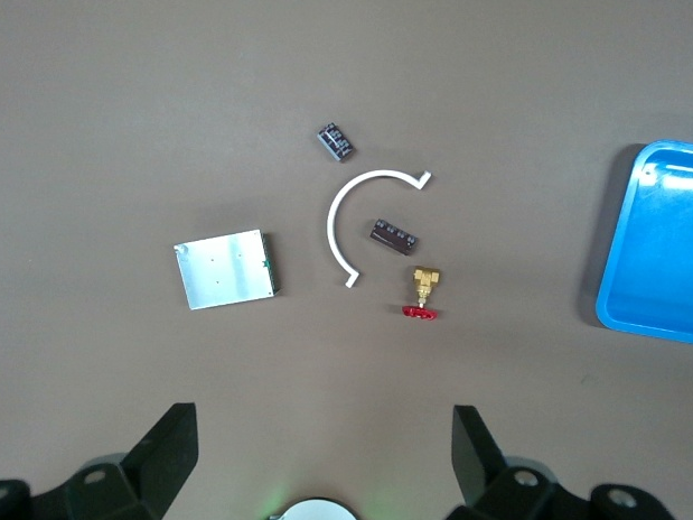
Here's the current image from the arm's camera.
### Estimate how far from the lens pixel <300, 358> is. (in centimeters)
Depth: 68 cm.

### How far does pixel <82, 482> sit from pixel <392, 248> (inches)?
They're about 22 in apart.

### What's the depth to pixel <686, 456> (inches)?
I'd say 26 in.

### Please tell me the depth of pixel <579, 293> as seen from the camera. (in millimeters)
Estimated at 632 mm.

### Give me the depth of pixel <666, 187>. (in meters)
0.60 m from the camera.

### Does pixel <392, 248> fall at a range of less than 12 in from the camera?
No.

